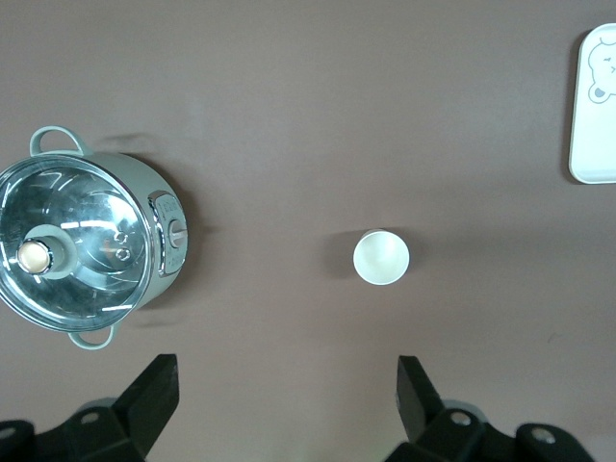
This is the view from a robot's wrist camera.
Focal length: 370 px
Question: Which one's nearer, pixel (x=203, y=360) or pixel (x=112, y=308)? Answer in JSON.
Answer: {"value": "pixel (x=112, y=308)"}

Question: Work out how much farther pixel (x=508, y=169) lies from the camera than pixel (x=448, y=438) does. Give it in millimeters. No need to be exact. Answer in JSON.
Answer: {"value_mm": 473}

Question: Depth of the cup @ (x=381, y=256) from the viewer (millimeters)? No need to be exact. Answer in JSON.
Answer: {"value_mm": 542}

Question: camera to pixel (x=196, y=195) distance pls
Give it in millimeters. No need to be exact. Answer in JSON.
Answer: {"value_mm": 603}

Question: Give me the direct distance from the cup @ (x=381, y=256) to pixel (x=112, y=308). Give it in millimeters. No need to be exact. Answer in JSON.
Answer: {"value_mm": 391}

